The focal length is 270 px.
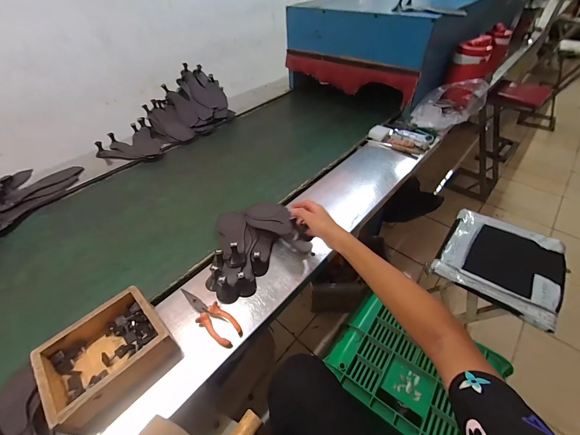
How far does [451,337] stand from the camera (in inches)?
14.63

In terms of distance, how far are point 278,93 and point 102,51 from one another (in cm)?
101.3

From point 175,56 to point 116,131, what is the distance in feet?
2.06

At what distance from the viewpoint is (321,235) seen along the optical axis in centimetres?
55.8

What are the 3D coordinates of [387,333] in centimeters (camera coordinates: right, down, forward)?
(26.5, 31.4, 72.3)

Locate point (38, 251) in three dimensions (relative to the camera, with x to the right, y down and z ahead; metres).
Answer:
(-0.610, 0.083, 0.649)

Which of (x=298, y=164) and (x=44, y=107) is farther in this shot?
(x=44, y=107)

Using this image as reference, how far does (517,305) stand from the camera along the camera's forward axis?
73.2cm

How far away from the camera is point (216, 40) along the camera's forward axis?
186.9 centimetres

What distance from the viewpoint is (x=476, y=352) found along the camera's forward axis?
362 mm

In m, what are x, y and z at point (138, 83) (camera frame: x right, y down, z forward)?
(-0.933, -0.828, 1.652)

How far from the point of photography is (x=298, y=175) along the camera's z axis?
886 mm

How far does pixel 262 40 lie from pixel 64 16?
47.24 inches

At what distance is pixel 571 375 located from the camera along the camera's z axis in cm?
116.8

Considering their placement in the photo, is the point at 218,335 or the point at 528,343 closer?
the point at 218,335

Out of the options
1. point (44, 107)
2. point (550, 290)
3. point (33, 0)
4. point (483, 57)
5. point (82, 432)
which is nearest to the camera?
point (82, 432)

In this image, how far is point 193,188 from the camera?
2.794 ft

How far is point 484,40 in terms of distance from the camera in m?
1.10

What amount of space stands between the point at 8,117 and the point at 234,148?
132.7cm

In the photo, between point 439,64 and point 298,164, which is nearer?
point 298,164

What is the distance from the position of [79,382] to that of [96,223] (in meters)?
0.39

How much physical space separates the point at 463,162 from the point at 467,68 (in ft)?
4.53

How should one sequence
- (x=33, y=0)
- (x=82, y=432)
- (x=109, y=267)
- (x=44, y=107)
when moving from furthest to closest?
(x=44, y=107)
(x=33, y=0)
(x=109, y=267)
(x=82, y=432)
